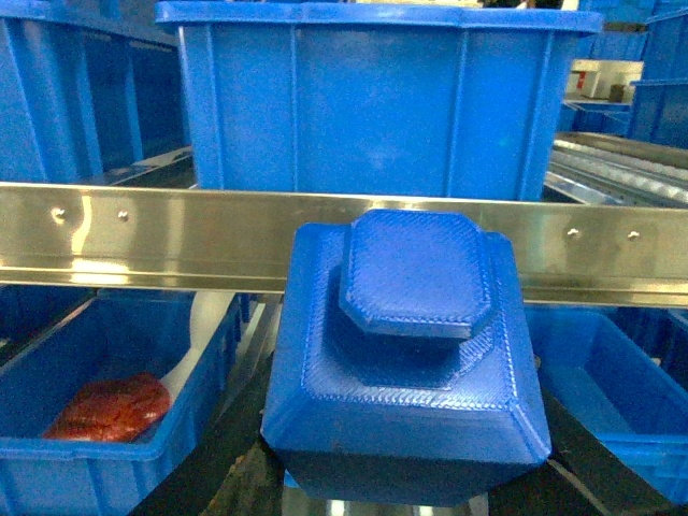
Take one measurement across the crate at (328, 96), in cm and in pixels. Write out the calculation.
Physical span ≈ 30.4 cm
Edge pixels: (186, 92), (558, 105)
Span in pixels = √((558 − 186)² + (105 − 92)²) = 372 px
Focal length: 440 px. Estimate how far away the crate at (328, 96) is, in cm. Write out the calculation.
Distance from the camera = focal length × physical span ÷ span in pixels = 440 × 30.4 ÷ 372 = 36.0 cm
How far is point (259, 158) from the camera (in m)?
0.37
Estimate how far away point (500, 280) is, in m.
0.07
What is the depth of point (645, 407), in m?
0.85
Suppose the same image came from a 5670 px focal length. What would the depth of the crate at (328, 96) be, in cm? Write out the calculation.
Distance from the camera = focal length × physical span ÷ span in pixels = 5670 × 30.4 ÷ 372 = 463.4 cm
